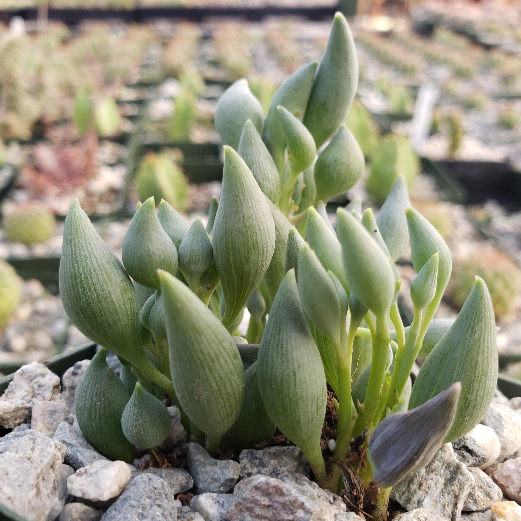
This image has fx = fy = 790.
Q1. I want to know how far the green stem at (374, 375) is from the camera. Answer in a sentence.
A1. From the lens, the green stem at (374, 375) is about 10.6 cm away.

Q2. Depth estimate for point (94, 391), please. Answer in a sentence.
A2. The distance from the camera to point (94, 391) comes out to 11.4 cm.

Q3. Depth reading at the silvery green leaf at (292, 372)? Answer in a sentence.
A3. In camera coordinates, the silvery green leaf at (292, 372) has a depth of 9.9 cm.

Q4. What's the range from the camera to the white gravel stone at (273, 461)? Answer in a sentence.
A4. Along the camera's viewing axis, the white gravel stone at (273, 461) is 11.2 cm out.

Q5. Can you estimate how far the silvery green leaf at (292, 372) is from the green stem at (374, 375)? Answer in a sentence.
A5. The green stem at (374, 375) and the silvery green leaf at (292, 372) are 1.3 cm apart.

